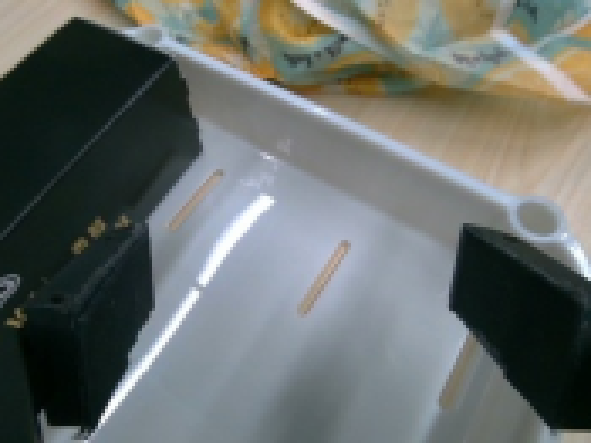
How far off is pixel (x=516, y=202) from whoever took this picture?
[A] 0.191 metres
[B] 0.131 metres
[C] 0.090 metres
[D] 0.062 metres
B
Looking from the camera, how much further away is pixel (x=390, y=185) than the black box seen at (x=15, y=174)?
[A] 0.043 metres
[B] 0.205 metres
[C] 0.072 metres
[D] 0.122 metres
A
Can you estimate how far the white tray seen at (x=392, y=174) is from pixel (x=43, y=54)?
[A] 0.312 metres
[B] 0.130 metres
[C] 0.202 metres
B
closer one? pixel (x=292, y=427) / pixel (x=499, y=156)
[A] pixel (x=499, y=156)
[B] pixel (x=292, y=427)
B
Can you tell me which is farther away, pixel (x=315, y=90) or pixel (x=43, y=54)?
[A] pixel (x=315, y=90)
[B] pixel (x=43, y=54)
A
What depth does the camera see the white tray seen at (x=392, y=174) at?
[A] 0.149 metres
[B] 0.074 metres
A
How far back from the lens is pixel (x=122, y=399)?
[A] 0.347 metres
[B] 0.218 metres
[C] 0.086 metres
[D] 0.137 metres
D
